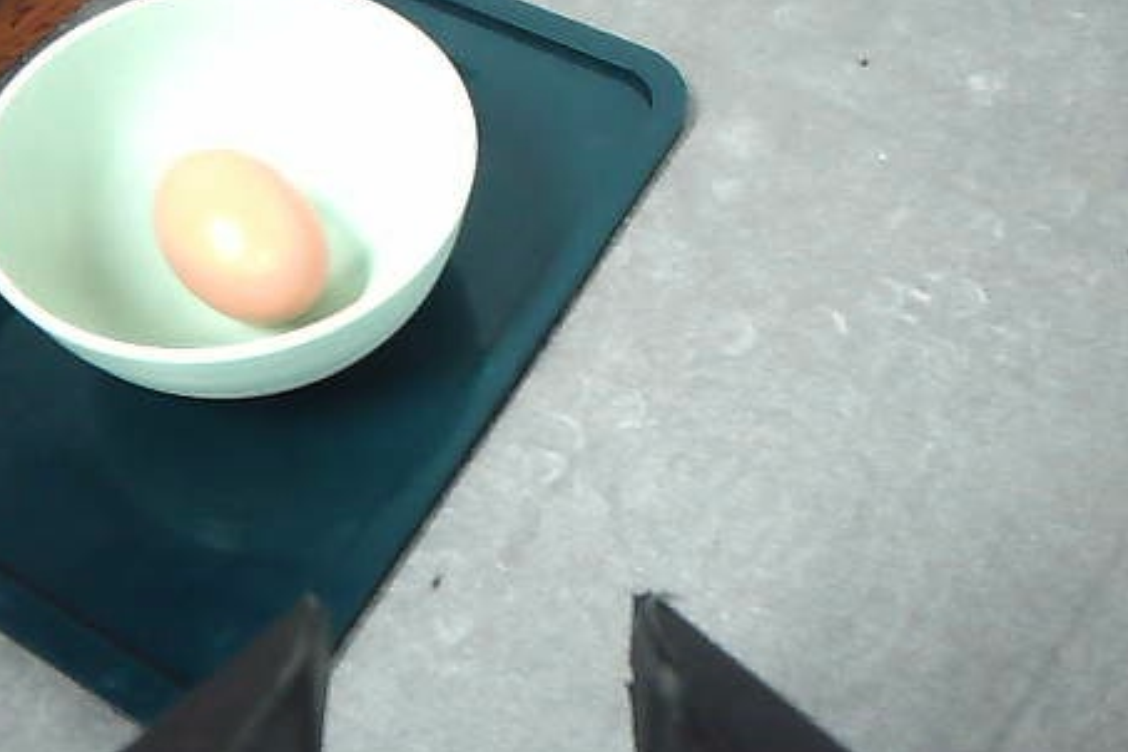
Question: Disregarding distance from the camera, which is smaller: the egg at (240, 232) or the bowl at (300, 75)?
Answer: The egg.

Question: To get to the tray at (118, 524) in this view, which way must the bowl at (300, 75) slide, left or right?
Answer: Left.

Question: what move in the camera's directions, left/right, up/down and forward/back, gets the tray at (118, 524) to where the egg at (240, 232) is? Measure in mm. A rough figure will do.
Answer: Right: 31 mm, up: 80 mm, forward: 7 mm.

